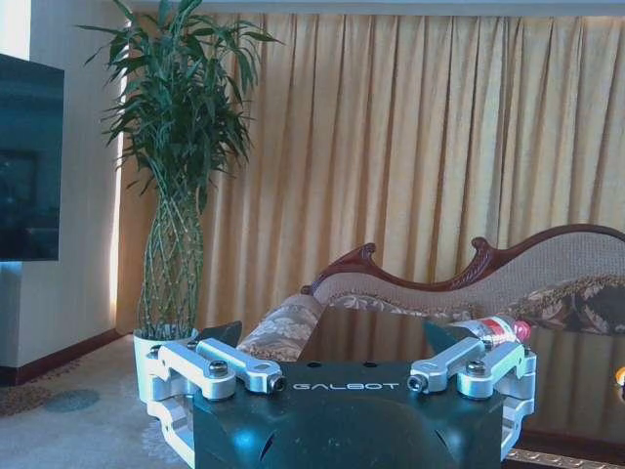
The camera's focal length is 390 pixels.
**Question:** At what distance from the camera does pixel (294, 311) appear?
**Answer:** I'd say 161.0 centimeters.

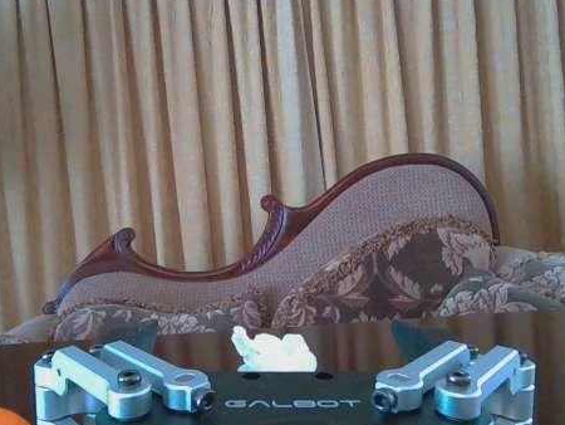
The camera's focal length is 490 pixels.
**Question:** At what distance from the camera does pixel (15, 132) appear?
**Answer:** I'd say 231.6 centimeters.

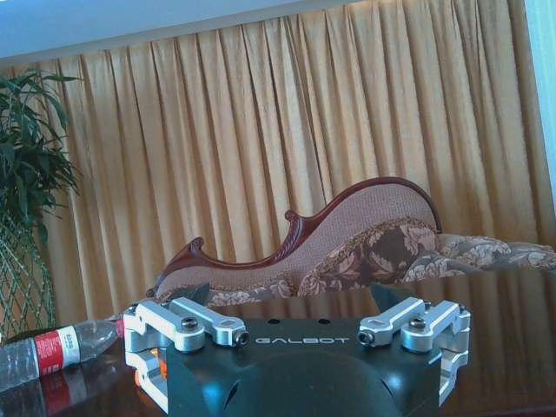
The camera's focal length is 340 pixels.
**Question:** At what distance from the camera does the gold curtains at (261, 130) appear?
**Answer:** I'd say 243.8 centimeters.

